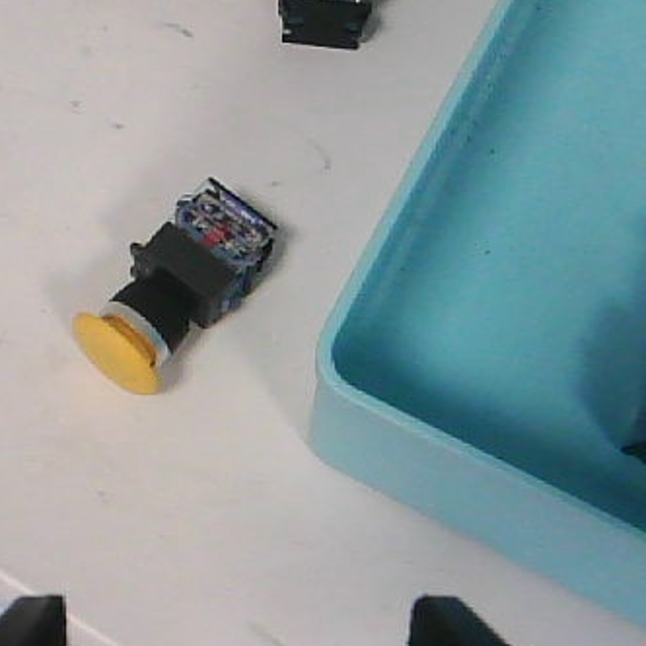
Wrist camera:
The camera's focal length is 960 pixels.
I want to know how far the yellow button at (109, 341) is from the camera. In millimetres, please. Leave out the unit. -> 331
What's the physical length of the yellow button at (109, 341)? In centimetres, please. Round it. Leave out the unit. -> 4
